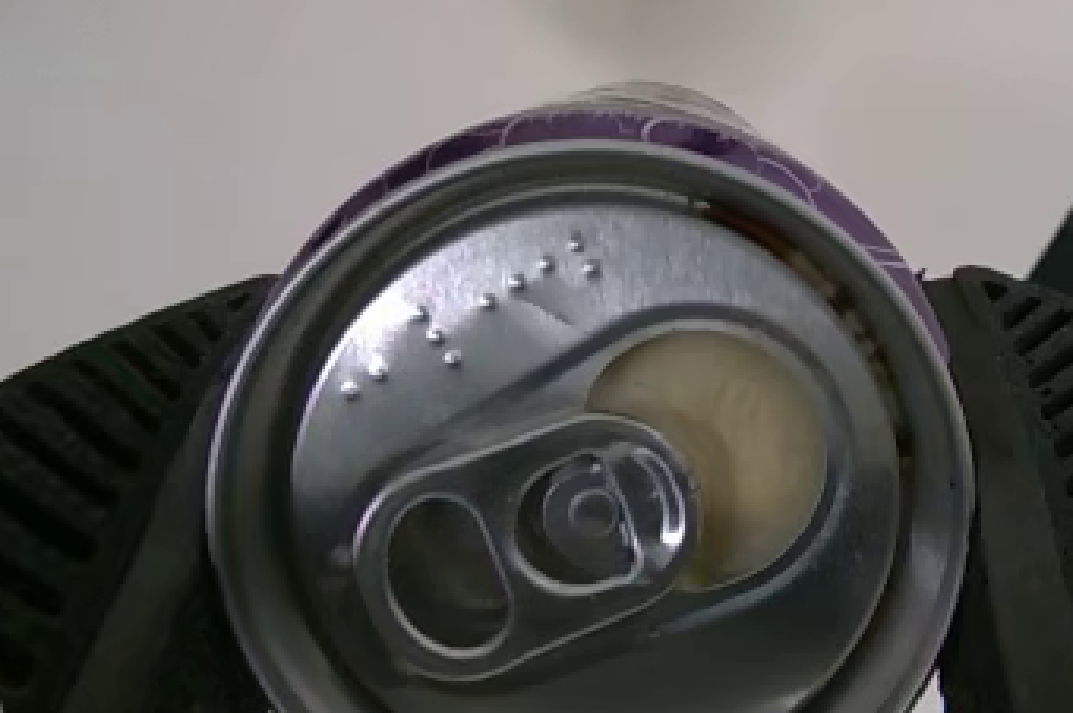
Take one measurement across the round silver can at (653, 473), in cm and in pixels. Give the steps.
Actual span ~ 5.4 cm
Edge pixels: (226, 593), (950, 390)
Span in pixels = sqrt((950 - 226)**2 + (593 - 390)**2) = 752 px
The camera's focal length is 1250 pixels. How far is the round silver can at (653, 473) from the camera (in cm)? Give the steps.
Distance from the camera = focal length * actual span / span in pixels = 1250 * 5.4 / 752 = 9.0 cm
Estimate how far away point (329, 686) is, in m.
0.09
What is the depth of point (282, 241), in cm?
30.9
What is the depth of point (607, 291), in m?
0.09
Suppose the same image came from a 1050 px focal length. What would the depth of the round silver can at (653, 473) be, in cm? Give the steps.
Distance from the camera = focal length * actual span / span in pixels = 1050 * 5.4 / 752 = 7.5 cm
